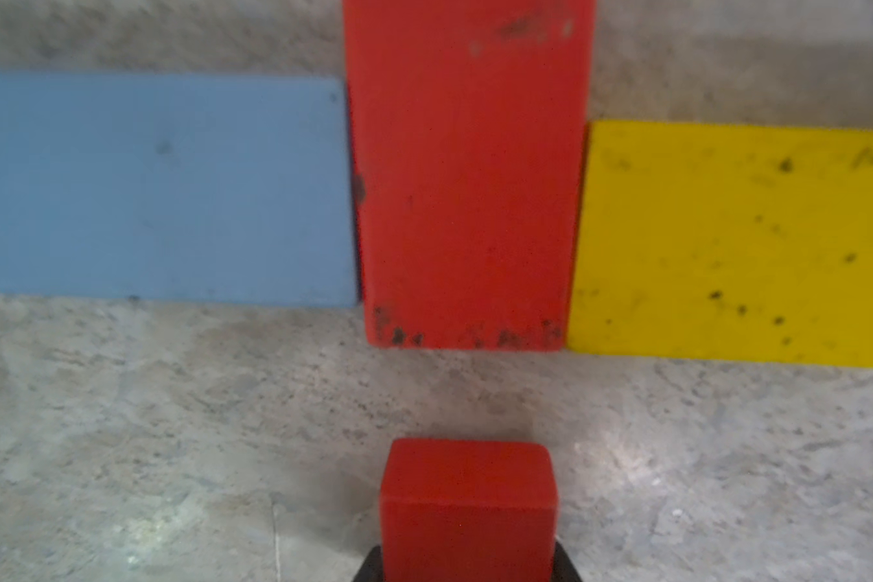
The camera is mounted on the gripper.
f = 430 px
What's the lateral misalignment of the yellow block @ (794, 245) relative to the jaws? (in metres)
Answer:
Right by 0.043 metres
To center the gripper on the blue block @ (107, 186), go left or right?
Answer:
Left
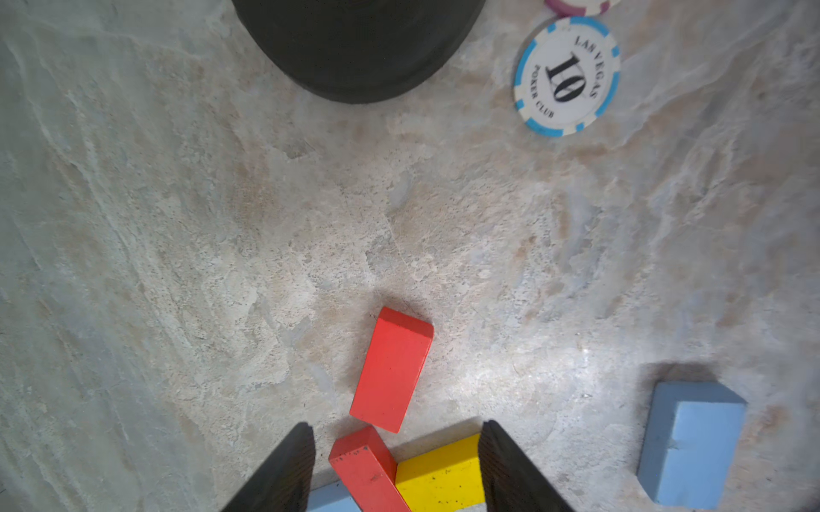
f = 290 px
What's the lateral misalignment of the blue block @ (698, 411) relative to the jaws? (in metres)
Answer:
Right by 0.138 metres
To center the gripper on the yellow block @ (440, 477), go left or right?
Answer:
Right
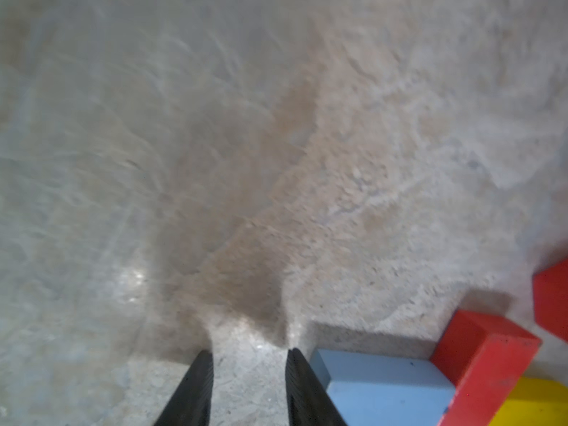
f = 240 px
What's the lateral misalignment of the red block @ (484, 353) relative to the jaws? (in metres)
Answer:
Right by 0.093 metres
To center the gripper on the blue block @ (381, 390), go left or right?
Answer:
Right
